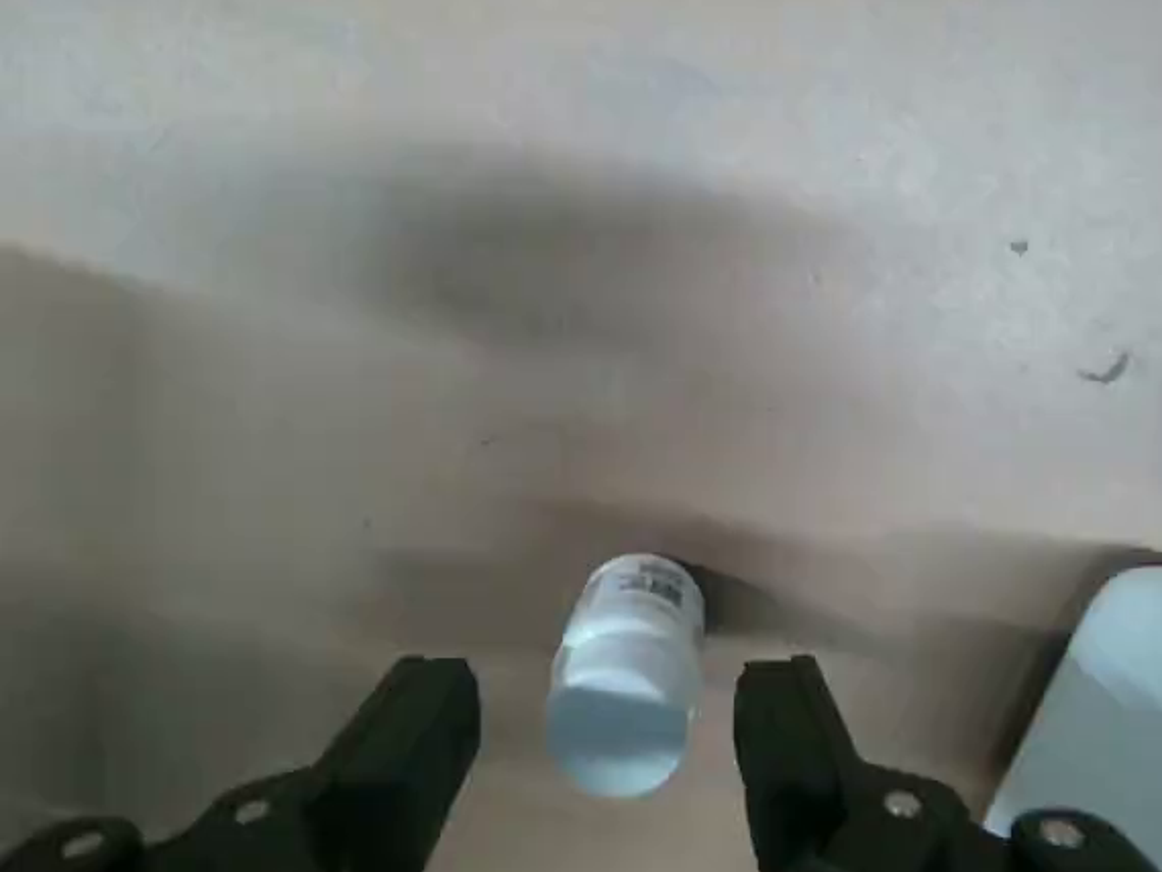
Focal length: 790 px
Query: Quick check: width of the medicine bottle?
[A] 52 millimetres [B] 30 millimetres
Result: B
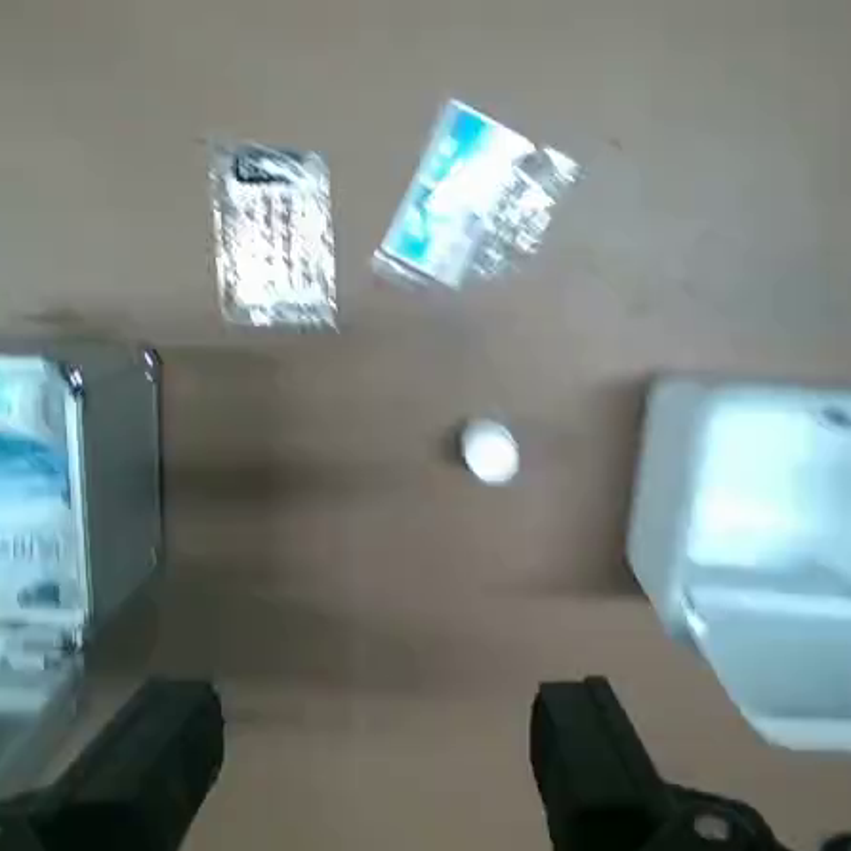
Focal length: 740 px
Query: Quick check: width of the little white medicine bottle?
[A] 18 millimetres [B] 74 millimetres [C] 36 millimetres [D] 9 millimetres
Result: C
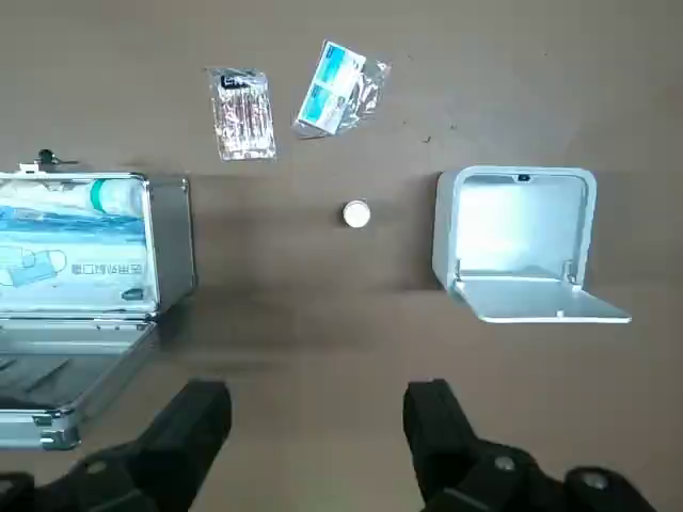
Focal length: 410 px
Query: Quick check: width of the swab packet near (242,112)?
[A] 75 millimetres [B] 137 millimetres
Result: A
